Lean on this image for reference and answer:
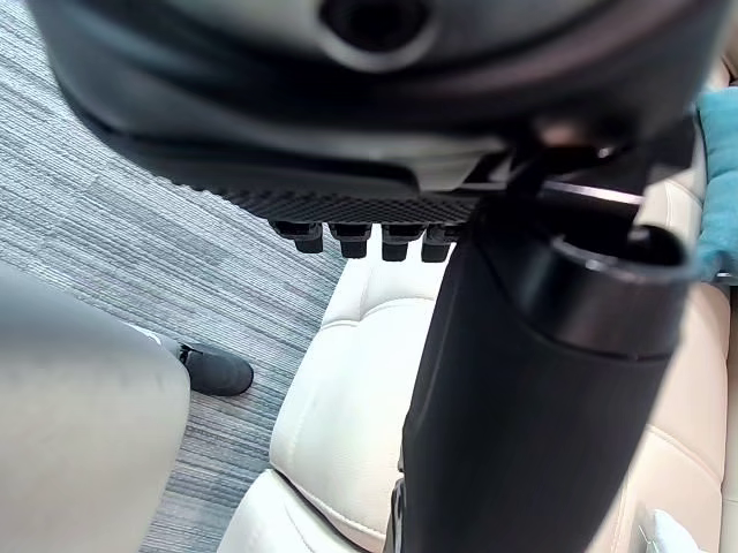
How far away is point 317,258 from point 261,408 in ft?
0.959

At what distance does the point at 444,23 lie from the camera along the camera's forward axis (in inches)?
1.38

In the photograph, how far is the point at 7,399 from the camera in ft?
0.500

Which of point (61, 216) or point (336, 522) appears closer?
point (336, 522)

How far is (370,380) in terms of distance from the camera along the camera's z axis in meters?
0.322

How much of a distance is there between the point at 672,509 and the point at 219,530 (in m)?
0.642

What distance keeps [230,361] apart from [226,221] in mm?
242

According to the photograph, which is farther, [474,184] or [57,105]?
[57,105]

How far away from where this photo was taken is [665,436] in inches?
17.14

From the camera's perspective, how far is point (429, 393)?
0.209 feet

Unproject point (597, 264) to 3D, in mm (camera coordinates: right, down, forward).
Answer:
(26, -4, 42)

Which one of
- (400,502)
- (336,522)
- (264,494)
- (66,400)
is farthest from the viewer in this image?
(264,494)

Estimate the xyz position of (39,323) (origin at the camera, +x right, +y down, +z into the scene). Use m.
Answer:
(-0.175, 0.014, 0.173)

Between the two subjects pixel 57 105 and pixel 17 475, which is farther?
pixel 57 105

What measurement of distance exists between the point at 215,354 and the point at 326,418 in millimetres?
303

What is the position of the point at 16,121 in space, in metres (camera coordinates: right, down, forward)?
(-0.529, -0.251, 0.479)

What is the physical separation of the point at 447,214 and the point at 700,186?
0.763m

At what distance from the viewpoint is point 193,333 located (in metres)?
0.559

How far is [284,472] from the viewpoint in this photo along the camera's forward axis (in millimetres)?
371

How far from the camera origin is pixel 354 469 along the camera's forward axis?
0.286 m

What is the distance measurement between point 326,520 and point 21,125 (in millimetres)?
674

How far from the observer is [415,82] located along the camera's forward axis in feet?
0.131

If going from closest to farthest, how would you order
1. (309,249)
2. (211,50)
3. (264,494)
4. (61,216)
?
(211,50)
(309,249)
(264,494)
(61,216)
